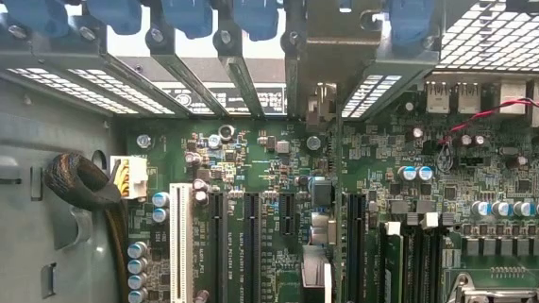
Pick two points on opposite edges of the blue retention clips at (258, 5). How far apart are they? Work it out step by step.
Real size ≈ 1.2 cm
Endpoints: (234, 5), (277, 5)
Size in pixels = 277 − 234 = 43 px
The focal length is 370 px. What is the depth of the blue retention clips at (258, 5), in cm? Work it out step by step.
Distance = focal length × real size ÷ size in pixels = 370 × 1.2 ÷ 43 = 10.3 cm
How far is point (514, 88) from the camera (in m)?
0.195
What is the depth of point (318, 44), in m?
0.103
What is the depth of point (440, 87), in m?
0.205
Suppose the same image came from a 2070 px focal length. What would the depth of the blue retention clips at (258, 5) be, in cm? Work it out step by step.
Distance = focal length × real size ÷ size in pixels = 2070 × 1.2 ÷ 43 = 57.8 cm
